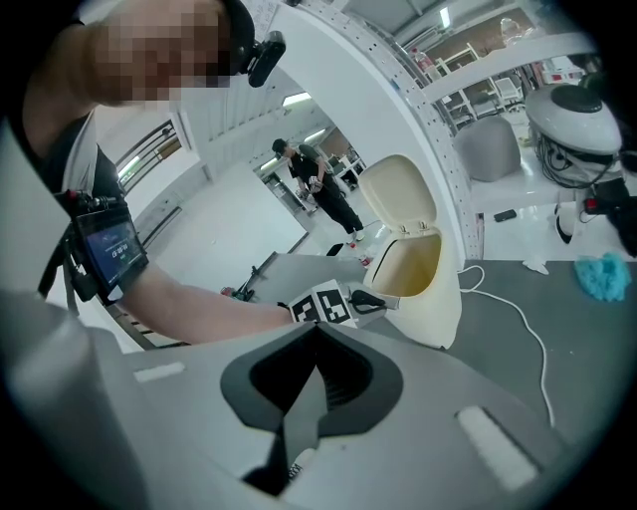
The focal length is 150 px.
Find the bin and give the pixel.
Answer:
[423, 290]

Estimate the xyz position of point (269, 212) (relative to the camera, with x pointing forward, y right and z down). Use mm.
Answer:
(4213, -1435, -1106)

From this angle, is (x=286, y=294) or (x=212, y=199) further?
(x=212, y=199)

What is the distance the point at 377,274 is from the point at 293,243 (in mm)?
4222

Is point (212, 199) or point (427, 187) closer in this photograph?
point (427, 187)

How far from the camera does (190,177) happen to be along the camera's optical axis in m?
2.719

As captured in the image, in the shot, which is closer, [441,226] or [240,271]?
[441,226]

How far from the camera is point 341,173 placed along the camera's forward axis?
4.439 metres

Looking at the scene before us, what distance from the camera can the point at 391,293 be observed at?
1.642ft

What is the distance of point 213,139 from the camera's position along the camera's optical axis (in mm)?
2257

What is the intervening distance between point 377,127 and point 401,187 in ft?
0.751

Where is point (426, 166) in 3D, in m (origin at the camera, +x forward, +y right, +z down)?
(0.381, 0.347, -0.267)

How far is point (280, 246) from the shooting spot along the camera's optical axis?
4.358m

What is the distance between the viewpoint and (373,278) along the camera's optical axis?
1.424 ft

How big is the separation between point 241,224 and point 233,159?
190.5 cm

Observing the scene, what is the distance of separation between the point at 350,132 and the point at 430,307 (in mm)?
588

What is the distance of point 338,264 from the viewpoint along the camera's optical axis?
1.488 m

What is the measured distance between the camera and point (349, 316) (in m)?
0.223
